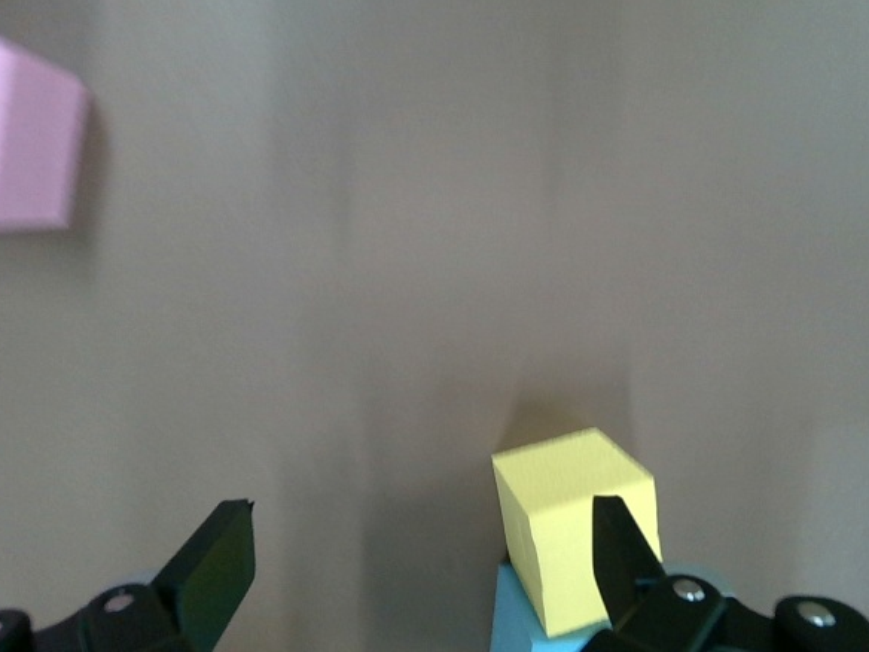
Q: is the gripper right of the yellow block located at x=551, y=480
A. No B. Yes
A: A
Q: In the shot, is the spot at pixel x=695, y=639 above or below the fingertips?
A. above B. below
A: B
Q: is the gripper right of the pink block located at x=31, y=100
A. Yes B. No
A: A
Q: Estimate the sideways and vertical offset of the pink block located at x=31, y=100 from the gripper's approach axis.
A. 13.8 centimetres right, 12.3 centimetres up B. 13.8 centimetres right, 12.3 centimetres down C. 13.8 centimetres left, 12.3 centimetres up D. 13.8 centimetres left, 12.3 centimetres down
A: C
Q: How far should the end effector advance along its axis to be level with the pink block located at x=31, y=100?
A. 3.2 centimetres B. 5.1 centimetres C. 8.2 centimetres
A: B
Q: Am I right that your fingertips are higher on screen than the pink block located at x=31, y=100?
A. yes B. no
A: B
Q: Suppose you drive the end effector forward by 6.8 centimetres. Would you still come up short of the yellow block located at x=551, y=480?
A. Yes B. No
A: A
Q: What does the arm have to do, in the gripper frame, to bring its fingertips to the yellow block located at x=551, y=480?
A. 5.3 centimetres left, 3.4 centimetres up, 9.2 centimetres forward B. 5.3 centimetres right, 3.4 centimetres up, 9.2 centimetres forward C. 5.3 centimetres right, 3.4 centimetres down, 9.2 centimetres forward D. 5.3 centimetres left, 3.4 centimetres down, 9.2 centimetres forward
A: C
